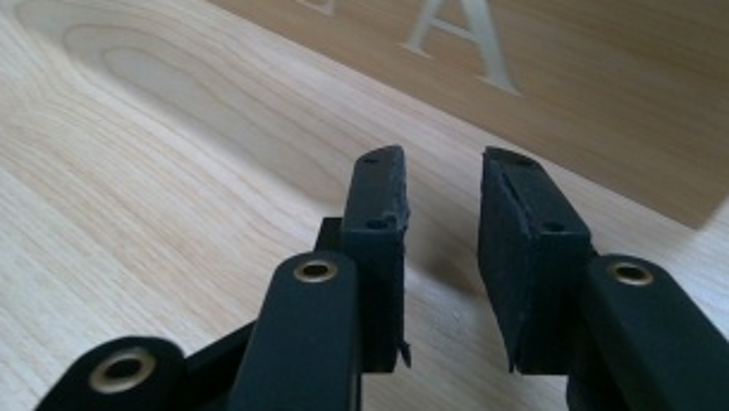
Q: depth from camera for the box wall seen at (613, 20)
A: 0.086 meters.
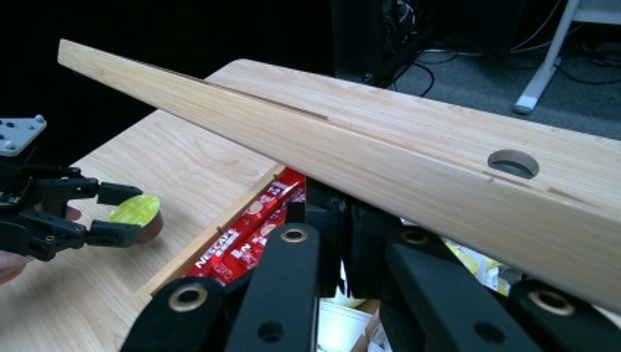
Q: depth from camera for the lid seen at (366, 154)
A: 0.074 meters.
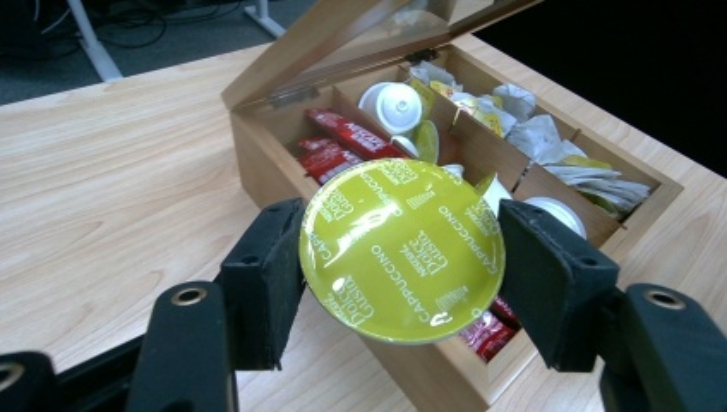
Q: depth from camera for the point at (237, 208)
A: 0.289 meters.
